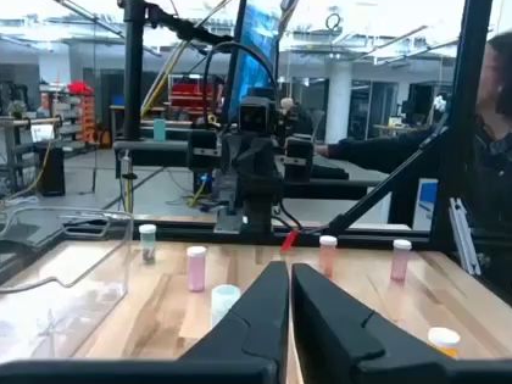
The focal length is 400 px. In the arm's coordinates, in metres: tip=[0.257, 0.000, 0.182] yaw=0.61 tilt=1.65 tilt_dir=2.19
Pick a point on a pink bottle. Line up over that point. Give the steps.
Pink bottle: pixel (195, 279)
Where the gripper would land: below the image
Gap right in the image ≈ -0.071 m
Gap up in the image ≈ 0.300 m
Image right, in the arm's axes = (cos(yaw), sin(yaw)) = (cos(0.61), sin(0.61)) = (0.820, 0.573)
Image up, in the arm's axes = (-sin(yaw), cos(yaw)) = (-0.573, 0.820)
Move = gap right × image right + gap up × image up = -0.071 × (0.820, 0.573) + 0.300 × (-0.573, 0.820) = (-0.230, 0.205) m
New position = tip + move = (0.257, 0.000) + (-0.230, 0.205) = (0.027, 0.205) m
Distance to move = √((-0.230)² + 0.205²) = 0.308 m
Lined up before moving (within 0.02 m)? 0.308 ≥ 0.02, so no
